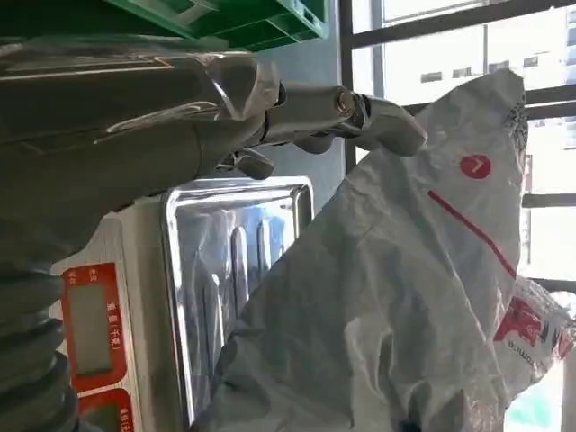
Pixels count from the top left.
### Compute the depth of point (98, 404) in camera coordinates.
19.0 centimetres.

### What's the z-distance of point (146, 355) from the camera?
20.4 centimetres.

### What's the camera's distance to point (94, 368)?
18.8 centimetres.

